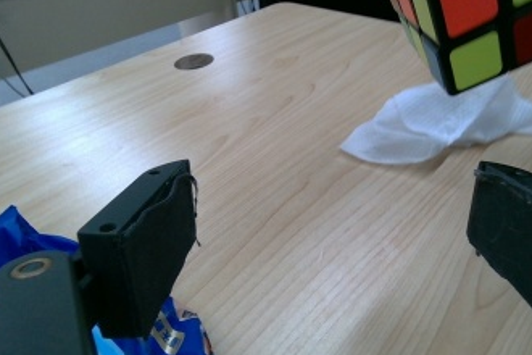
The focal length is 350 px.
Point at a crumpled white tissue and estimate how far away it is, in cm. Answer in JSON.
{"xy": [447, 121], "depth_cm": 27.2}
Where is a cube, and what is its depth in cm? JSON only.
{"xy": [471, 21], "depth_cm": 9.5}
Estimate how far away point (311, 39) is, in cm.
46.4
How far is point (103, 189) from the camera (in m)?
0.261
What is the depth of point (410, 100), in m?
0.276
